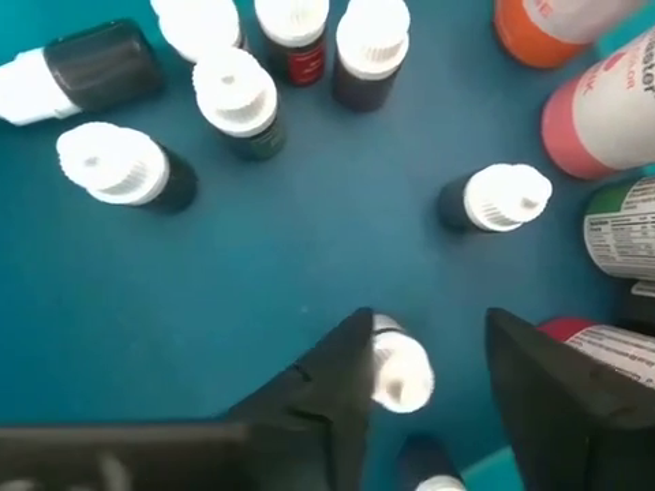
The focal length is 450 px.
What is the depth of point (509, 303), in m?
0.15
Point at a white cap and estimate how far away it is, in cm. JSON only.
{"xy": [111, 158], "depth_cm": 9.6}
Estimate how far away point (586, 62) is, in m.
0.16
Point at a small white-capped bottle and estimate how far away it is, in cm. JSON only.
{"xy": [236, 89], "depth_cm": 10.2}
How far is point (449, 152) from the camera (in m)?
0.15
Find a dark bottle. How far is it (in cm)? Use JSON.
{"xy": [93, 70], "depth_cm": 11.7}
